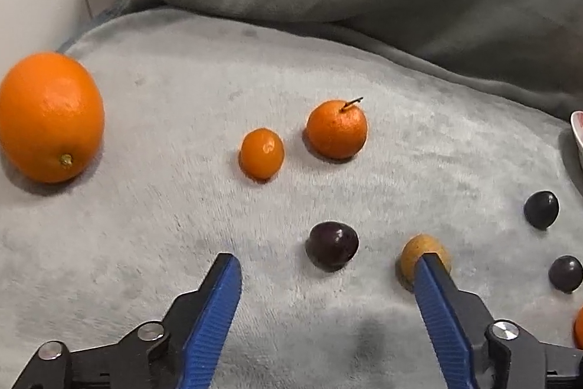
Which side of the big orange at x=49, y=116 needs a block so the stemmed mandarin at x=336, y=129 can't slide sideways into it, left or right, from the camera's view? right
If this photo were printed on thin paper and viewed through the back against a light, would the stemmed mandarin at x=336, y=129 appear to the right or left of the big orange at x=49, y=116? left
Suppose you list the objects from nearest to farthest relative to the camera. Is the big orange at x=49, y=116 listed later than the stemmed mandarin at x=336, y=129? no
In a depth map from this camera where larger values mean farther, would the big orange at x=49, y=116 have a larger value than the small mandarin at x=261, y=153? no
